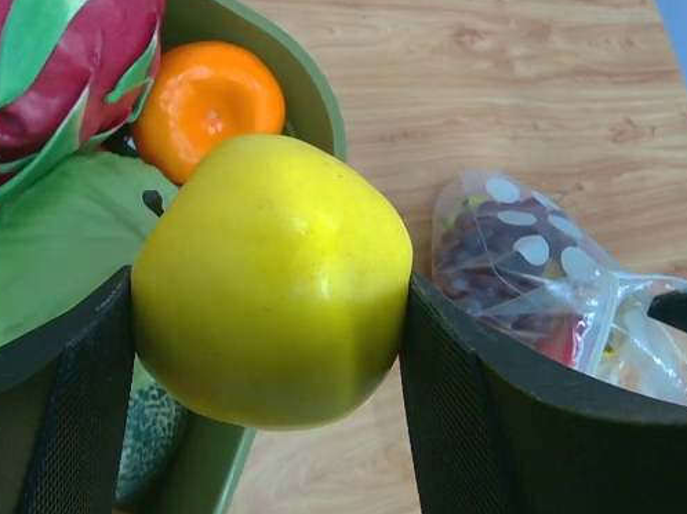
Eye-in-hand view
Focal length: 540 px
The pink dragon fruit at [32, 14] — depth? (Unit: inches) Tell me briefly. From the viewpoint of this photo, the pink dragon fruit at [32, 14] is 7.5 in away.
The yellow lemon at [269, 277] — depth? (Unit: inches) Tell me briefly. From the viewpoint of this photo, the yellow lemon at [269, 277] is 4.4 in away.
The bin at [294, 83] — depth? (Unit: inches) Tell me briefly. From the viewpoint of this photo, the bin at [294, 83] is 12.0 in away.
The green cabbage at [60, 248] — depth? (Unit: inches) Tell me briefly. From the viewpoint of this photo, the green cabbage at [60, 248] is 7.4 in away.
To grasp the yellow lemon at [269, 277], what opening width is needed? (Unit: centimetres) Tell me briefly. Edge to edge, the yellow lemon at [269, 277] spans 6.5 cm.
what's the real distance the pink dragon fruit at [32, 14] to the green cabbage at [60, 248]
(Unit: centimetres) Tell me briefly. From the pink dragon fruit at [32, 14] to the green cabbage at [60, 248] it is 8.4 cm.
